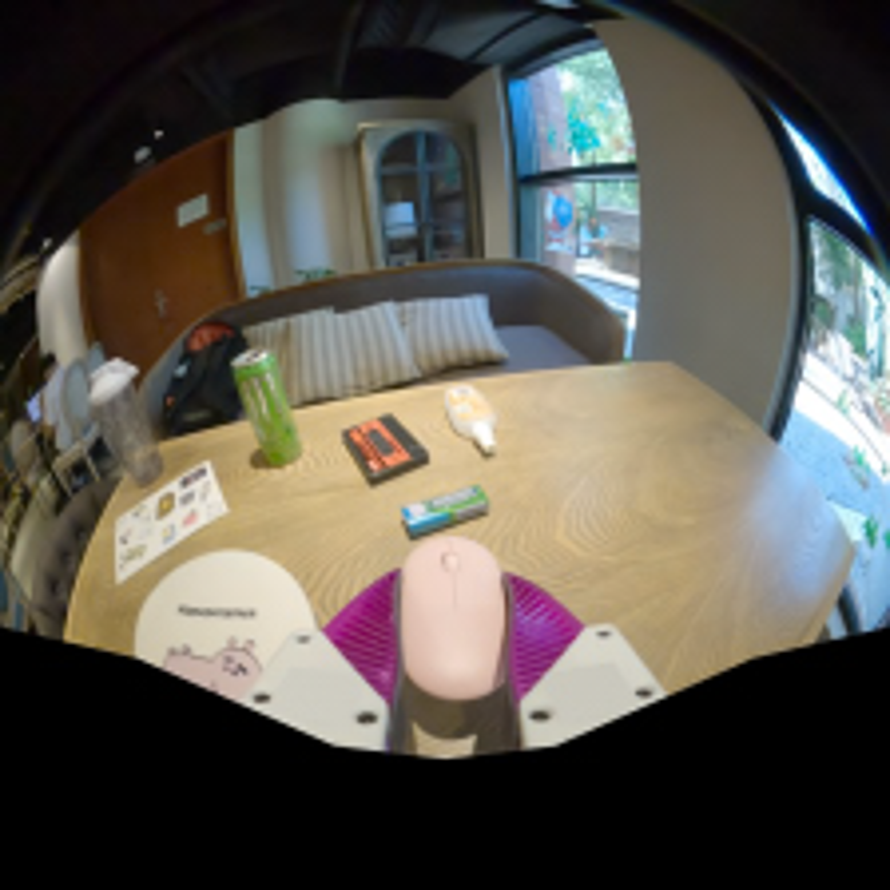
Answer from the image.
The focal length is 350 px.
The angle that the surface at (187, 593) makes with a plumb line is 90°.
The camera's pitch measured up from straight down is 54°.
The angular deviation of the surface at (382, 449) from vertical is 89°.
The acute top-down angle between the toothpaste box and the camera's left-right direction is 24°.
